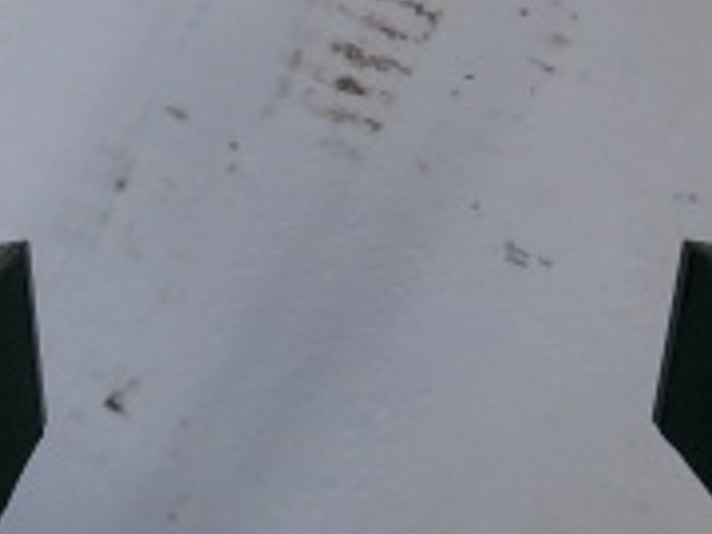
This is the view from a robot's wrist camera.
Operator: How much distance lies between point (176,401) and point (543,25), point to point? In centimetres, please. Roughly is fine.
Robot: 18 cm
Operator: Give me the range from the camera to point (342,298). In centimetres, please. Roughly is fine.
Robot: 29 cm
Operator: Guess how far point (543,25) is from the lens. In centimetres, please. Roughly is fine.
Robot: 30 cm
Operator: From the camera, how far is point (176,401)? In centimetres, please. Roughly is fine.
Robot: 29 cm
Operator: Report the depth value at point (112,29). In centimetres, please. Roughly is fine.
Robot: 30 cm
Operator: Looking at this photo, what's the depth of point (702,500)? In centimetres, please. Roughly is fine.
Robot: 29 cm
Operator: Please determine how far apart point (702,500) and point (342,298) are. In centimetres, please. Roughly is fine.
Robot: 13 cm
